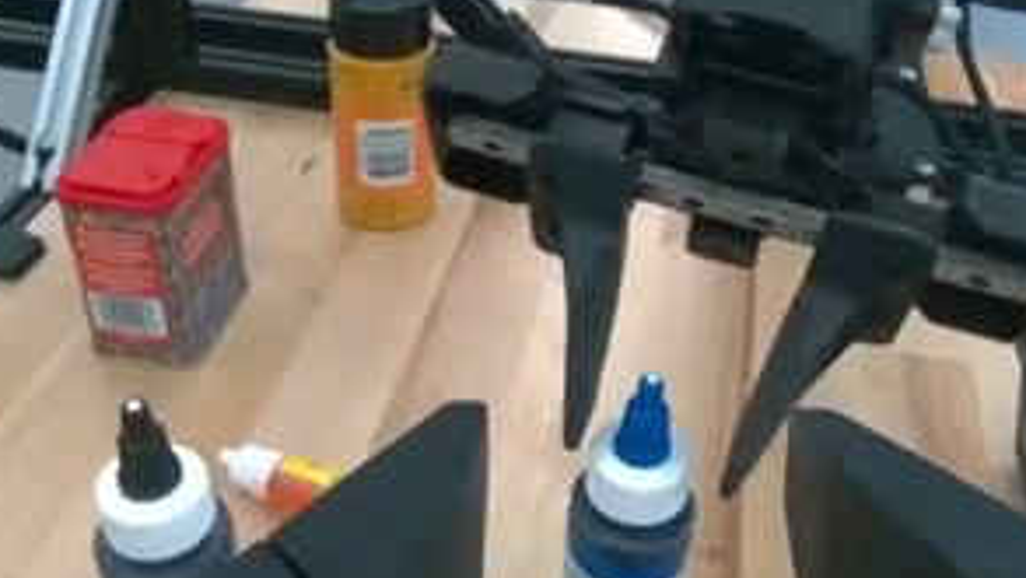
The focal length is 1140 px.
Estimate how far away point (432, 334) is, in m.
0.477
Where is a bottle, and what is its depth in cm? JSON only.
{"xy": [628, 544], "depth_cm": 29.9}
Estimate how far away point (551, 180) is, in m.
0.310
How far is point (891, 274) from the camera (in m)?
0.289
